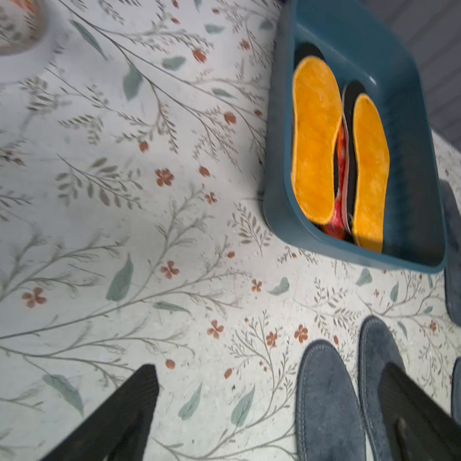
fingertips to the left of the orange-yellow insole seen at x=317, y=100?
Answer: Yes
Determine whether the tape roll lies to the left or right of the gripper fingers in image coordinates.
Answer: Left
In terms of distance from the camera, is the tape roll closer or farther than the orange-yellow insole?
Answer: Closer
